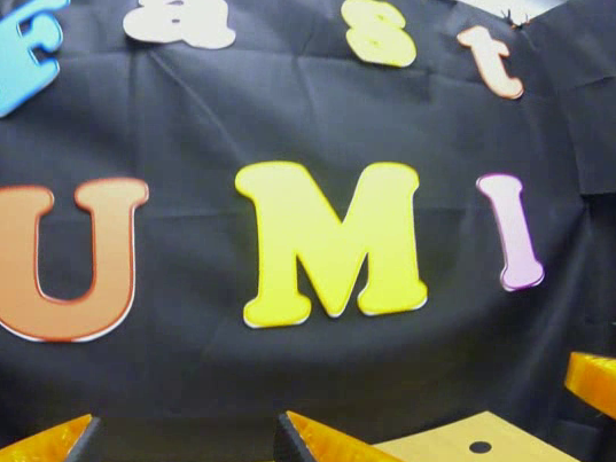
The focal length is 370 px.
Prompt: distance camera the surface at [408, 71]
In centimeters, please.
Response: approx. 69.8 centimeters

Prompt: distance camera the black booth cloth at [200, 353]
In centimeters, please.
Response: approx. 49.1 centimeters

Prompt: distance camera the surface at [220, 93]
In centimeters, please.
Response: approx. 55.7 centimeters

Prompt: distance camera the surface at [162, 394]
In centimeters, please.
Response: approx. 46.6 centimeters

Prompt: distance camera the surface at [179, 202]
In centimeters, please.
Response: approx. 51.1 centimeters

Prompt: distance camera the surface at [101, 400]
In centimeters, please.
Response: approx. 43.3 centimeters

